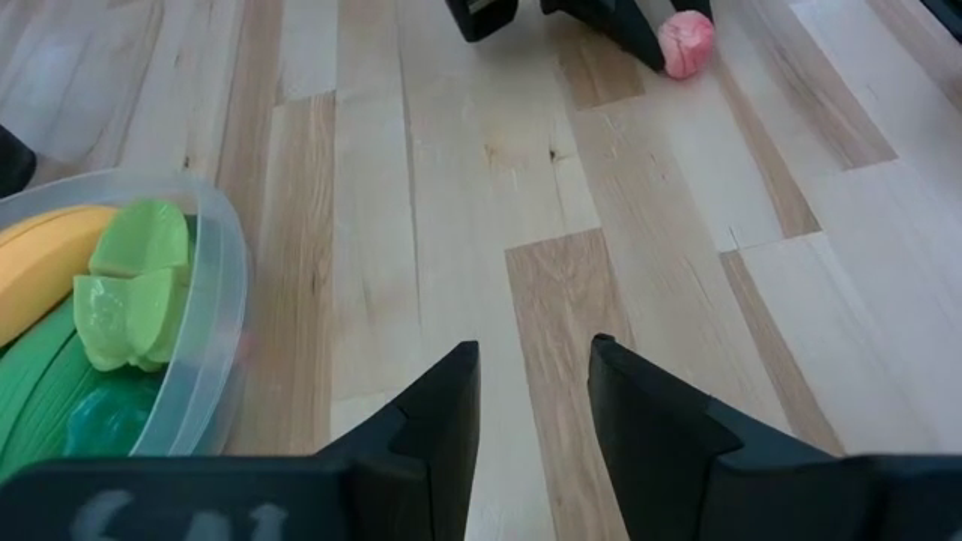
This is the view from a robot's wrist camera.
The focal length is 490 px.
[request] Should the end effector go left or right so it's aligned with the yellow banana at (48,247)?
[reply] left
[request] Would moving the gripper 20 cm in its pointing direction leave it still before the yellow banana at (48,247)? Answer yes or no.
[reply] no
